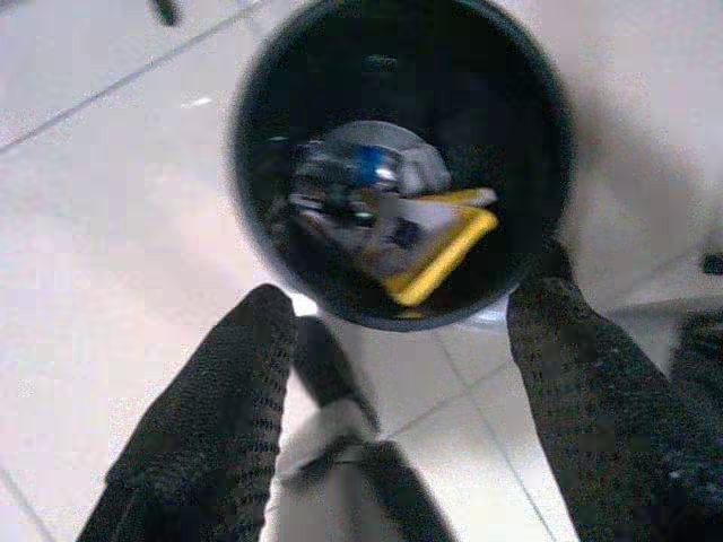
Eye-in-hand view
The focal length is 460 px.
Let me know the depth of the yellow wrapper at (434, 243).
438 mm
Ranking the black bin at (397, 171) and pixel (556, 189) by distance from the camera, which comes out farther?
the black bin at (397, 171)
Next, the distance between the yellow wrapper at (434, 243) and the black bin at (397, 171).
124 mm
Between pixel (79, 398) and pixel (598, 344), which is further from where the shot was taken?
pixel (79, 398)
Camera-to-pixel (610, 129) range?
598 mm
